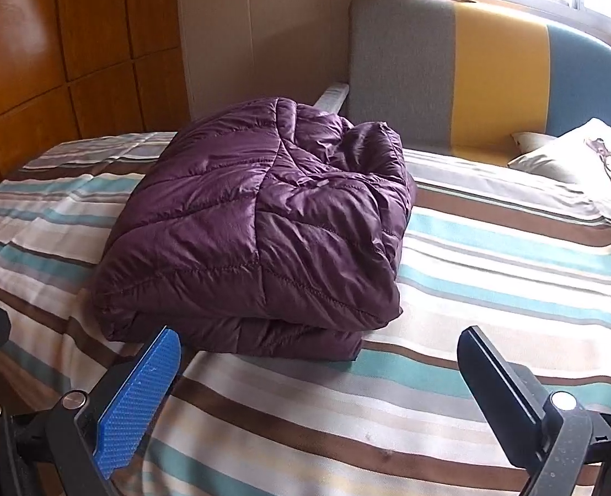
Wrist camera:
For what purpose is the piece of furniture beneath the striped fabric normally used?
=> Sleeping or resting
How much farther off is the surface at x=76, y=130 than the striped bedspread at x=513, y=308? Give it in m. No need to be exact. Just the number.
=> 0.78
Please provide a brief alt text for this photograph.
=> Folded purple quilted item on a striped bed
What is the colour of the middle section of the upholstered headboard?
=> Mustard yellow
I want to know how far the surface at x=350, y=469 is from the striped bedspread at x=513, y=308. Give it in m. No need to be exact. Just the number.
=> 0.19
